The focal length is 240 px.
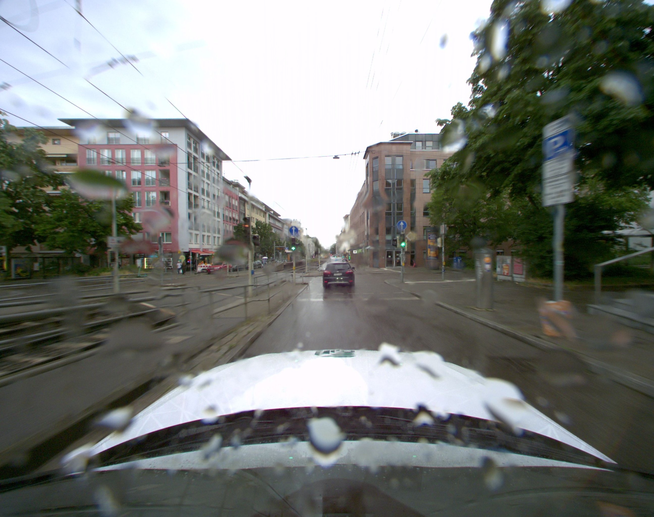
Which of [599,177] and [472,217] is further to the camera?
[472,217]

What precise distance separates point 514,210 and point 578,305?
21.3 metres

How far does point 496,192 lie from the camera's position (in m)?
15.2

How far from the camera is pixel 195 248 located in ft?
123

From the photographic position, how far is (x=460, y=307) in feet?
23.0

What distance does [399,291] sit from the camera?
1147 cm

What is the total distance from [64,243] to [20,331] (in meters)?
24.7

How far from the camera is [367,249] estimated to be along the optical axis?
39.2 meters

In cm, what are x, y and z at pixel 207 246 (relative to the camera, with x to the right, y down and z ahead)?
(-2085, -179, 4117)

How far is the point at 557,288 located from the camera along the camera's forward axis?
10.2 meters

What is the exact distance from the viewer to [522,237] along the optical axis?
12.4 m

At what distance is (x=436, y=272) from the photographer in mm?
23683

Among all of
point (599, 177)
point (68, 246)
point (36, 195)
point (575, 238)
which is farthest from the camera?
point (36, 195)

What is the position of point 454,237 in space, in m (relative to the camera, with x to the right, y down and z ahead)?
(14.42, -2.25, 28.71)

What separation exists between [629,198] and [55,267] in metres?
63.6

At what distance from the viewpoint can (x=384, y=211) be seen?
34.6m

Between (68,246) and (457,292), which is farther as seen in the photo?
(68,246)

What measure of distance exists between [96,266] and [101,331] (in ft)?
108

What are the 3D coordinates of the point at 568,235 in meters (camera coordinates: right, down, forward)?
(9.34, -0.85, 9.64)

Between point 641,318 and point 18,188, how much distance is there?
1788 inches

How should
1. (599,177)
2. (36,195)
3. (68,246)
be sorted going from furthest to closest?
(36,195) > (68,246) > (599,177)

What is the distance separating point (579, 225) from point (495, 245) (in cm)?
2059

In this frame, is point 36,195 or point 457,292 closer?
point 457,292
